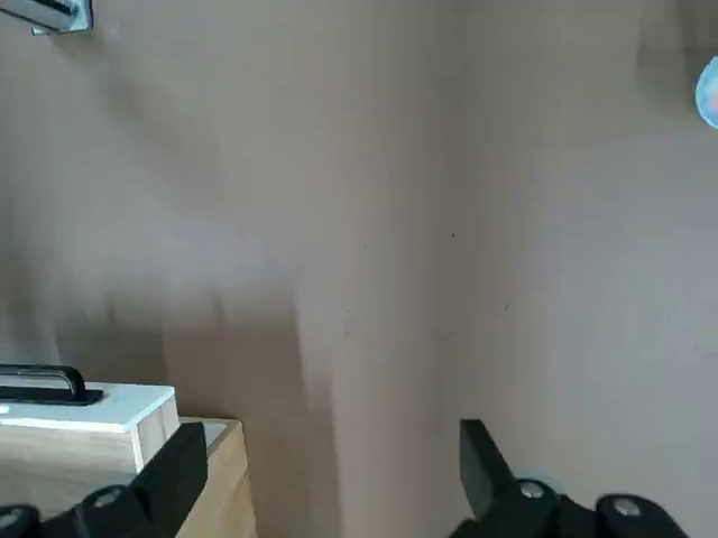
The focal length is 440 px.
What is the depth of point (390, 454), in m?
0.570
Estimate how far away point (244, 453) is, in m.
0.608
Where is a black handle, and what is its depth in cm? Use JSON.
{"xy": [75, 395], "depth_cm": 44.8}
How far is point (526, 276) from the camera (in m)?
0.488
